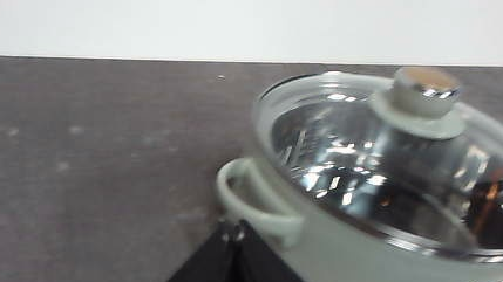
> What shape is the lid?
The lid is round.
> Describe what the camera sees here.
A pale pot with a clear glass lid sits on a dark surface at the right, with a white area behind it and the dark gripper tip at the bottom.
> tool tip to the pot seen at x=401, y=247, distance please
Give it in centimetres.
20.3
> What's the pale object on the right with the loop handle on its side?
It's a cooking pot with a glass lid.
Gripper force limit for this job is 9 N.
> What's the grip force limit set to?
9 N
